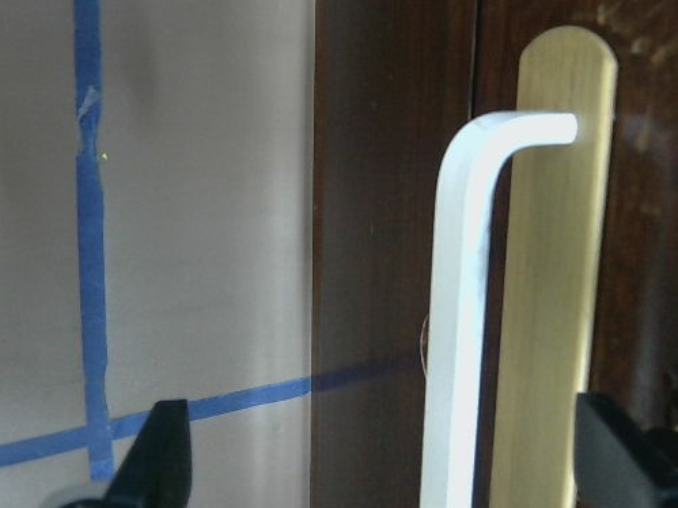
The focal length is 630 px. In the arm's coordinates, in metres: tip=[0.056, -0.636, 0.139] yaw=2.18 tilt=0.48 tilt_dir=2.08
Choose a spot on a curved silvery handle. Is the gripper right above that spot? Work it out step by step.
Curved silvery handle: pixel (485, 141)
Spot straight below the gripper: (210, 267)
Error right in the picture: about 0.019 m
Error up in the picture: about 0.069 m
Picture right, in the arm's axes = (cos(yaw), sin(yaw)) = (cos(2.18), sin(2.18)) = (-0.572, 0.820)
Picture up, in the arm's axes = (-sin(yaw), cos(yaw)) = (-0.820, -0.572)
Move = error right * picture right + error up * picture up = 0.019 * (-0.572, 0.820) + 0.069 * (-0.820, -0.572) = (-0.067, -0.024) m
Target = tip + move = (0.056, -0.636) + (-0.067, -0.024) = (-0.011, -0.660) m
Distance to move = sqrt((-0.067)^2 + (-0.024)^2) = 0.071 m
Lined up (within 0.02 m)? 0.071 >= 0.02, so no
